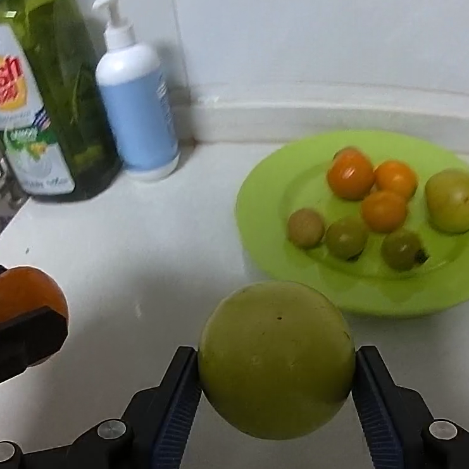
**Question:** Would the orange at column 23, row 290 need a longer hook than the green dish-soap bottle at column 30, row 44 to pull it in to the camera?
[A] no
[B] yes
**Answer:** A

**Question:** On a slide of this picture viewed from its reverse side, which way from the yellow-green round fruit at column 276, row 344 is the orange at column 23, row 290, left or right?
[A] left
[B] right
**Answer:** B

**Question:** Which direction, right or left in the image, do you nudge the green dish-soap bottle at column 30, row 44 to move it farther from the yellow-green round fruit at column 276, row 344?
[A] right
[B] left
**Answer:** B

